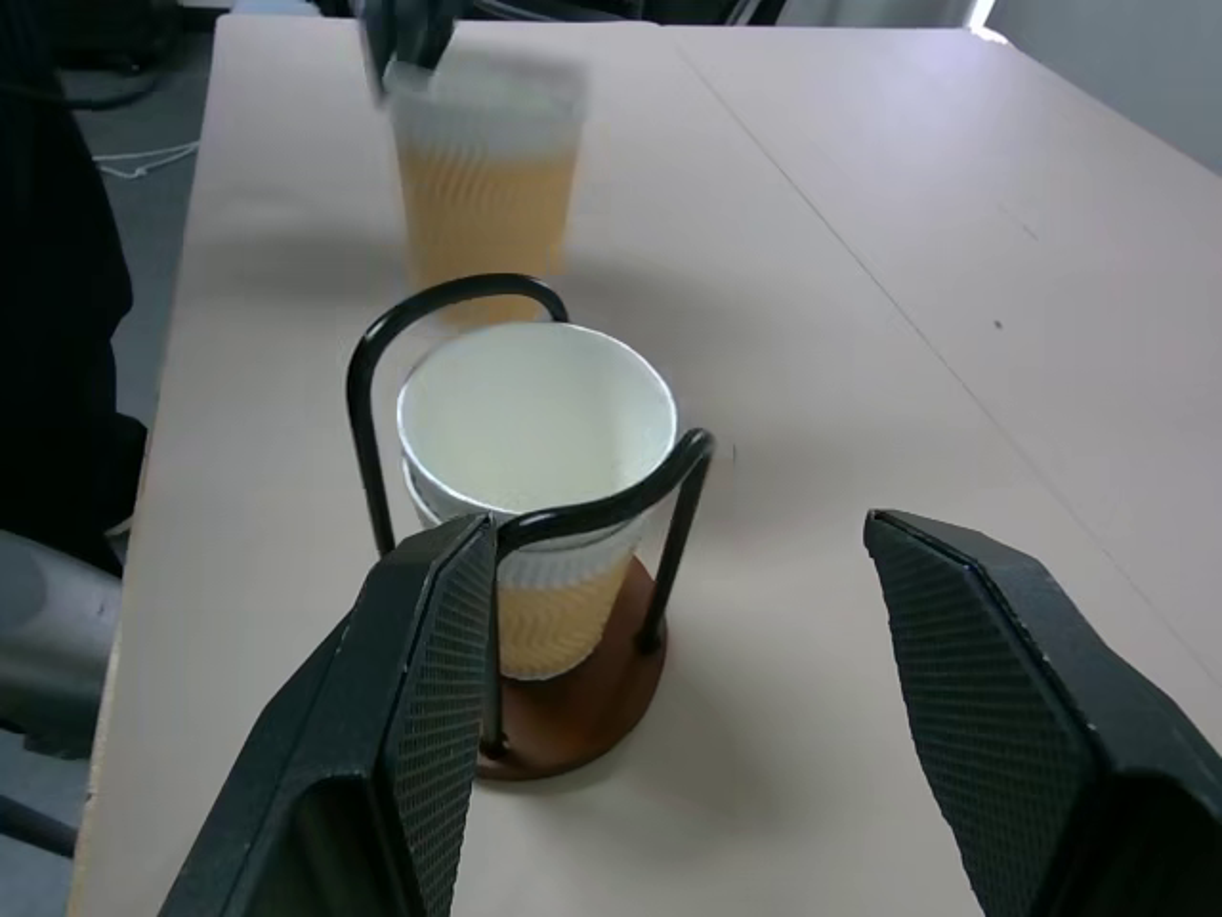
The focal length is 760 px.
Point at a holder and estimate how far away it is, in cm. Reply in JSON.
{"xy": [545, 726], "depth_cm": 24.1}
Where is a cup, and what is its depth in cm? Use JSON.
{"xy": [485, 125], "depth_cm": 27.2}
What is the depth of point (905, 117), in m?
0.610
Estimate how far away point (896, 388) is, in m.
0.385
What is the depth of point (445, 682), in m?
0.075
